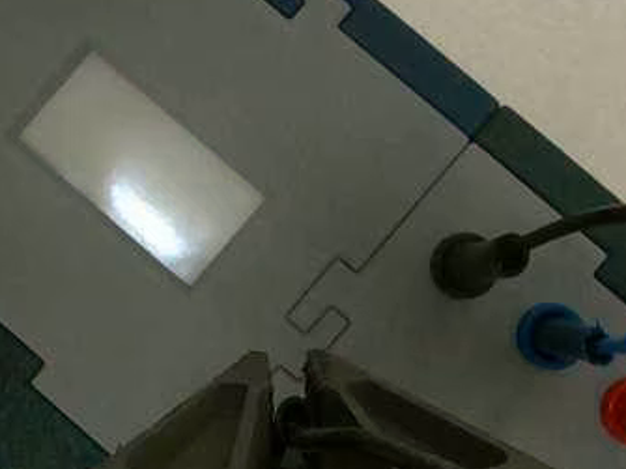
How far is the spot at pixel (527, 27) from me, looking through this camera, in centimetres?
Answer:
26.2 centimetres
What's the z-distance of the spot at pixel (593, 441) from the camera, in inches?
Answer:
6.6 inches
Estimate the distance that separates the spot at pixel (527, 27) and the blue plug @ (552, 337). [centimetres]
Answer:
13.3 centimetres
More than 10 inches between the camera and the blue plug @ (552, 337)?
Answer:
no
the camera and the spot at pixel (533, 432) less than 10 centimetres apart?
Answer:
no
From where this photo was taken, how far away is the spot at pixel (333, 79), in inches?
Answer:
6.6 inches
